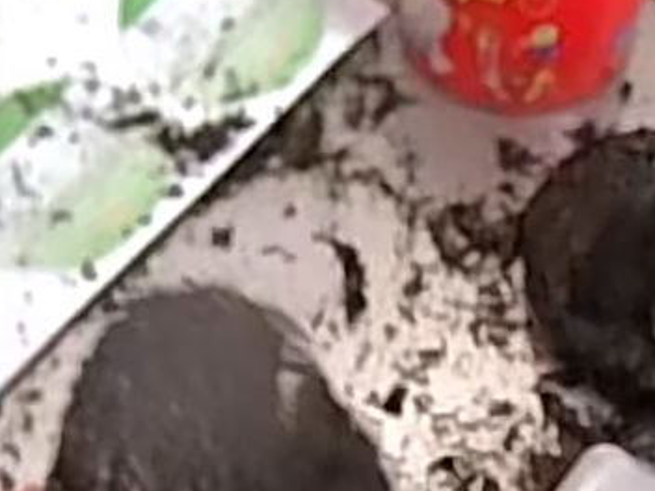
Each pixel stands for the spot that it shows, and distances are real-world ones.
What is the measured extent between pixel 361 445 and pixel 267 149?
22.4 cm

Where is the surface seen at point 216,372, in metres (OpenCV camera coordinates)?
(-0.055, 0.063, 0.648)

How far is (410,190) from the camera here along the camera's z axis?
0.814 meters

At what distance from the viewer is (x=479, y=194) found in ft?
2.665

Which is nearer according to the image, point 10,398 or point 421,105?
point 10,398

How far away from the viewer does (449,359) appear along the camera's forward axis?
0.761 metres

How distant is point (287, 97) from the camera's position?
0.840 metres

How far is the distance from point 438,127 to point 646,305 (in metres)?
0.195

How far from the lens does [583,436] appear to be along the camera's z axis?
731 millimetres

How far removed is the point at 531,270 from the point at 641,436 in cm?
11.2

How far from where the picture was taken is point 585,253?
0.754 meters

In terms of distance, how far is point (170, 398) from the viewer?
618mm

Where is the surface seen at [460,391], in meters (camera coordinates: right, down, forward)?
(0.077, 0.084, 0.751)

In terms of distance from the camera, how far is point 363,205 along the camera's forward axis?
80.9cm

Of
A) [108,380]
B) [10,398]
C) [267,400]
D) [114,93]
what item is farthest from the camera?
[114,93]

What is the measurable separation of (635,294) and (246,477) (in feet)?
0.800

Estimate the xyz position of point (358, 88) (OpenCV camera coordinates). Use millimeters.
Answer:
(21, -106, 854)

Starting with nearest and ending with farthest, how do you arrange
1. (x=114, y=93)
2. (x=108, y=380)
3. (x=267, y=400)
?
(x=108, y=380)
(x=267, y=400)
(x=114, y=93)

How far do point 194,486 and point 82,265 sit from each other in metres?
0.213

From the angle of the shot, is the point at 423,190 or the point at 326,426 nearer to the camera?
the point at 326,426

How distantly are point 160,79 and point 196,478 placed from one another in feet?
1.026

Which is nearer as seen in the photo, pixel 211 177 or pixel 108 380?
pixel 108 380

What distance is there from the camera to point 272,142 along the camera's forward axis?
0.831m
